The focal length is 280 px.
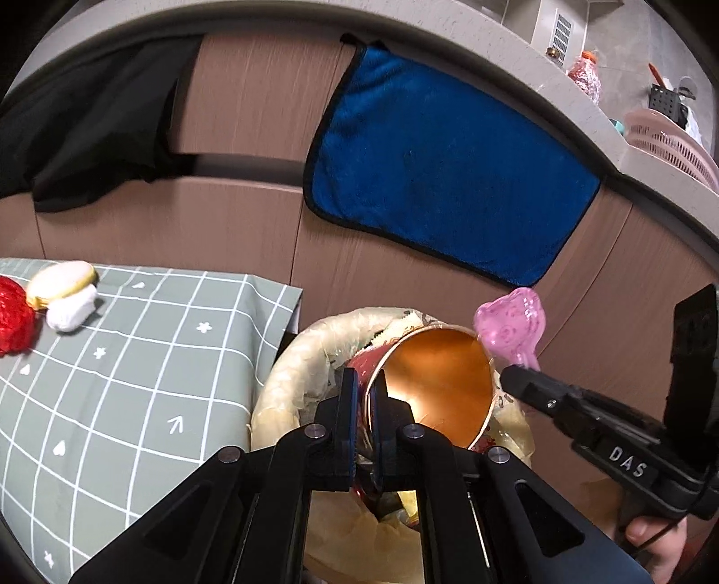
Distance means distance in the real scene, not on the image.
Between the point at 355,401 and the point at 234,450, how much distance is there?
4.6 centimetres

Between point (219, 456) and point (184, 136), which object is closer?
point (219, 456)

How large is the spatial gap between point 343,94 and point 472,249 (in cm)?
22.7

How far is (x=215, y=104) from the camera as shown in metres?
0.18

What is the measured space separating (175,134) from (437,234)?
29.8 cm

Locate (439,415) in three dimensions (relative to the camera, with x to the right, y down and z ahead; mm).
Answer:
(40, 57, 129)

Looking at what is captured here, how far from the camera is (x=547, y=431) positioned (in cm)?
34.3

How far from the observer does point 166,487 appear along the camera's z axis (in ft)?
0.36

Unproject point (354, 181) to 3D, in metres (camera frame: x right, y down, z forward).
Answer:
(-0.006, -0.115, 0.242)

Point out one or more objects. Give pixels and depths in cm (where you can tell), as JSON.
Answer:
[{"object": "red crumpled wrapper", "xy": [14, 324]}, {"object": "red paper cup", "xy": [441, 391], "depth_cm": 13.1}, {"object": "white wad", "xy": [72, 310]}, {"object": "blue towel", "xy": [441, 171], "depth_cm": 24.6}, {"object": "grey-green checked table", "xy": [135, 382], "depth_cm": 15.5}, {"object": "lined trash bin", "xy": [279, 382], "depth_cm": 17.6}]

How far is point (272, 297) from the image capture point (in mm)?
298

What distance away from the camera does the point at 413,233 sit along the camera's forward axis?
0.29m

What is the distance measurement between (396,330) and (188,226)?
0.24 m

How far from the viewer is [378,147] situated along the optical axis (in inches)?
8.81

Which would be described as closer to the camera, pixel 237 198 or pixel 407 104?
pixel 407 104

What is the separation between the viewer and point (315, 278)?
31.4cm

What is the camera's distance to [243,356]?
212mm
